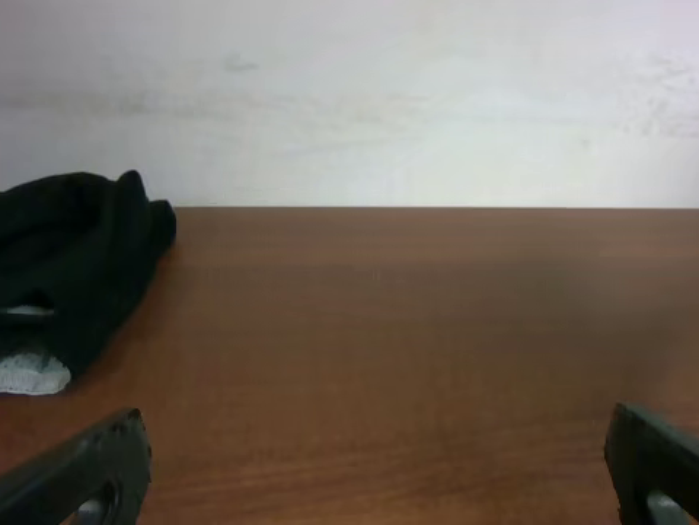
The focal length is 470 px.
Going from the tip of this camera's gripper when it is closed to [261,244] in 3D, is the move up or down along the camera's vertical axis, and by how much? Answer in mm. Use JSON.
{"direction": "up", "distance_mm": 54}

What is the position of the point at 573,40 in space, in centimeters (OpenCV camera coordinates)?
(27.2, -27.0, 55.4)

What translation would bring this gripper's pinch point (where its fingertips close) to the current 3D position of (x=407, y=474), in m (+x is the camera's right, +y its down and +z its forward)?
(0.029, 0.094, 0.186)

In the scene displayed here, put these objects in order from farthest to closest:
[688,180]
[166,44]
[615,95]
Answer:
1. [688,180]
2. [615,95]
3. [166,44]

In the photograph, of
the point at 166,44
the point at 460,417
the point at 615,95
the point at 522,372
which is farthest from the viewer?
the point at 615,95

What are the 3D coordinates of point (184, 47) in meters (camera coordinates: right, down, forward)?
(-0.176, -0.230, 0.517)

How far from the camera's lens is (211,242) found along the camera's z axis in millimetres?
519

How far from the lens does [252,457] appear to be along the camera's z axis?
0.289 meters

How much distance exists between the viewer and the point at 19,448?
11.32 inches

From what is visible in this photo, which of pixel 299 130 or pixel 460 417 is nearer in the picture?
pixel 460 417

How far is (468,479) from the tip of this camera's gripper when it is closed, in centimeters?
21.9

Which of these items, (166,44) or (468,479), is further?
(166,44)

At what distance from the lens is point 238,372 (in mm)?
351

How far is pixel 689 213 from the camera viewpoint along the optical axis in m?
0.679

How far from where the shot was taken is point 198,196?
59.9 cm

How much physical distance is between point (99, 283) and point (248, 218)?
247 mm

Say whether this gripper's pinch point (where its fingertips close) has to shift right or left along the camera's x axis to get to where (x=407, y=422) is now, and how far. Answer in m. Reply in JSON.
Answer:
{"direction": "right", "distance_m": 0.033}

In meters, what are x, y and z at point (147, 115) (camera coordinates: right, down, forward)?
(-0.226, -0.165, 0.546)

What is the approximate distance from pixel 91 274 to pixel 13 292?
4.5cm

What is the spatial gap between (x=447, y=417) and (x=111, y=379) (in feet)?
0.771

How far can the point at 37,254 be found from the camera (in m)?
0.364

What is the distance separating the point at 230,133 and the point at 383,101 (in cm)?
18.5

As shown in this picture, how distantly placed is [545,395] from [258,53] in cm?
45.1

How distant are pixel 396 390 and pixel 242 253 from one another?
0.789 feet

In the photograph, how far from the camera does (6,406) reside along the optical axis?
0.315 m

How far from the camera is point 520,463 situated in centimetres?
29.1

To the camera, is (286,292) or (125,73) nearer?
(286,292)
